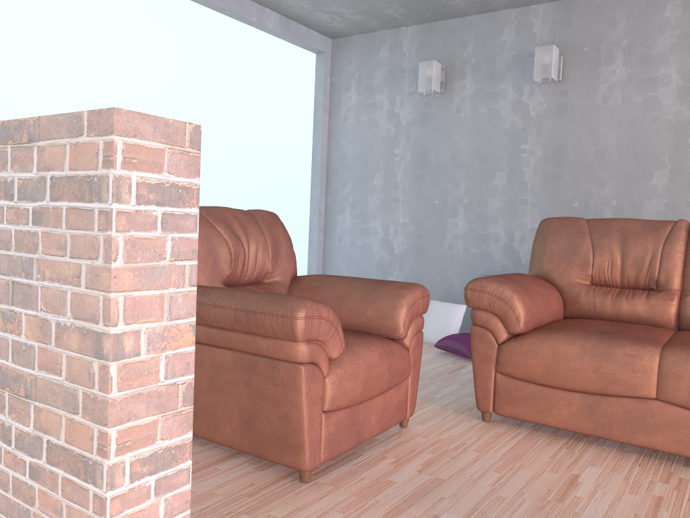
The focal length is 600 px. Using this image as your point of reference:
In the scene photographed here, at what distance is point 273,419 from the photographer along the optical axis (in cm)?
199

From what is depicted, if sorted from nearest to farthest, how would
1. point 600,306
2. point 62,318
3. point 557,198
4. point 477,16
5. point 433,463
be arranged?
point 62,318 < point 433,463 < point 600,306 < point 557,198 < point 477,16

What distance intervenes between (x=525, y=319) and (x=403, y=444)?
2.49 feet

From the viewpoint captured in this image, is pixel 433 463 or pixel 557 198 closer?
pixel 433 463

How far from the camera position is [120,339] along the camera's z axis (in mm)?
1089

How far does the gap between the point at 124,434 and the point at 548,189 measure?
146 inches

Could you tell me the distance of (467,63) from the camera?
4525 mm

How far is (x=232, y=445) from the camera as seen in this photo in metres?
2.13

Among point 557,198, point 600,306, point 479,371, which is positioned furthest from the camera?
point 557,198

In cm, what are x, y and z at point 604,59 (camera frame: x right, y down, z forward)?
(173, -133, 399)

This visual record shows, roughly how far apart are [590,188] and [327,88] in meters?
2.39

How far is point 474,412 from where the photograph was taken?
285cm

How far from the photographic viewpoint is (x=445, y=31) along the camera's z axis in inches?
182

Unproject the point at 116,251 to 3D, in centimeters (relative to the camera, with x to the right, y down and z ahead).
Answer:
(-41, -1, 107)

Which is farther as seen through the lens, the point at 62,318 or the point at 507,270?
the point at 507,270

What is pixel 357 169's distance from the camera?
511cm

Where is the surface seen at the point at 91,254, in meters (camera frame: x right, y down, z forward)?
(-0.47, -0.01, 1.10)

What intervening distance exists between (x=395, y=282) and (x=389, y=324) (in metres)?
0.24

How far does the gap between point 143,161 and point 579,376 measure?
1987 mm

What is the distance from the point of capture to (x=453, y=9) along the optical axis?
4.38m

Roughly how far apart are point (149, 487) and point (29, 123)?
763 mm

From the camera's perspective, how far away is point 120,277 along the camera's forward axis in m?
1.08

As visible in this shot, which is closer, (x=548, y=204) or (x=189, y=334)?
(x=189, y=334)
